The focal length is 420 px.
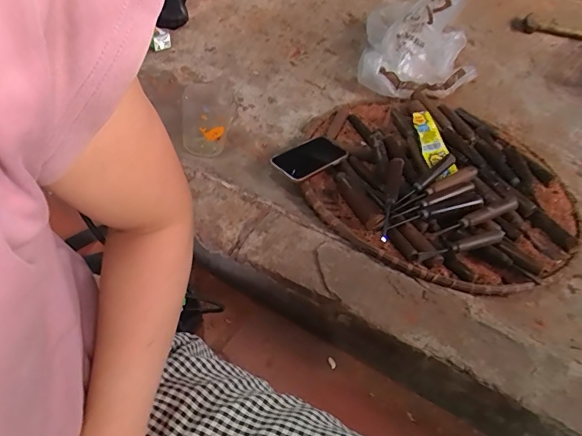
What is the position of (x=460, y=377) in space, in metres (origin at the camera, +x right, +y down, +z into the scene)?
(0.216, 0.205, 0.557)

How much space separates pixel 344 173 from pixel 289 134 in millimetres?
159

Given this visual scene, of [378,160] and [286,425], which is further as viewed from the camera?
[378,160]

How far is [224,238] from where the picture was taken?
2.111 ft

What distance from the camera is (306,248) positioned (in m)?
0.637

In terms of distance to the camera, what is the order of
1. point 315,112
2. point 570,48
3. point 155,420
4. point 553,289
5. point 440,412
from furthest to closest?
point 570,48, point 315,112, point 553,289, point 440,412, point 155,420

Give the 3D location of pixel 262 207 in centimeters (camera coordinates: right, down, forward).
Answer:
(-4.7, -1.7, 68.5)

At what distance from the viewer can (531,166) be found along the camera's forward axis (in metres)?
0.907

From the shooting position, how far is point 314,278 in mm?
606

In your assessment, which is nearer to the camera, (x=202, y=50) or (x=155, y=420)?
(x=155, y=420)

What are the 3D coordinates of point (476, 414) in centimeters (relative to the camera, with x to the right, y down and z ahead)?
(24.8, 26.5, 58.3)

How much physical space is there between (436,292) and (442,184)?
0.219 m

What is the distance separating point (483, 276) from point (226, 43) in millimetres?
783

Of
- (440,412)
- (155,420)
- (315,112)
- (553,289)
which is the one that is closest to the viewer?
(155,420)

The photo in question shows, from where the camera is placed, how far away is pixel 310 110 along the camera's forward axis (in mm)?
920

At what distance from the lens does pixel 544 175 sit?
0.895 metres

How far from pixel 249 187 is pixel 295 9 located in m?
0.697

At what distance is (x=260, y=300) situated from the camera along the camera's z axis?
2.190ft

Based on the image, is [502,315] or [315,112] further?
[315,112]

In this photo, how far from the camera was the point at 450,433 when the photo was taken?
590 millimetres

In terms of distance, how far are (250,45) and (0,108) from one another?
3.215 ft

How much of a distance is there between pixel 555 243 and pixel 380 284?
0.352m

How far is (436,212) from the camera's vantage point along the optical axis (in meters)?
0.721
